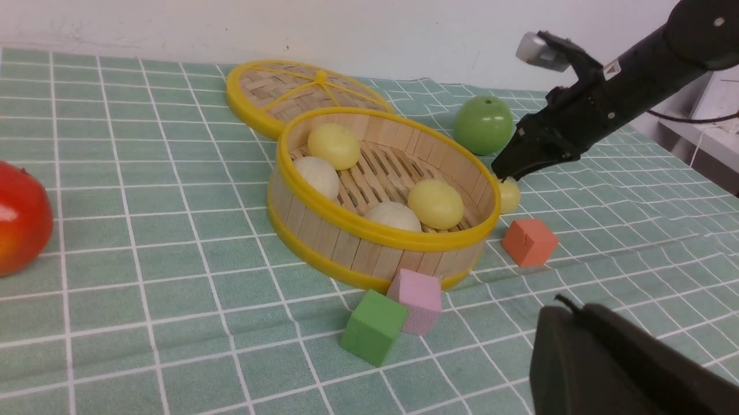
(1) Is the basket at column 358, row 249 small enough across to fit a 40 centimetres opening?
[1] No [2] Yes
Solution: [2]
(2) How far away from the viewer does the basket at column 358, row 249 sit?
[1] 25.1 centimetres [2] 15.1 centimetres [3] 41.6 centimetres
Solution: [3]
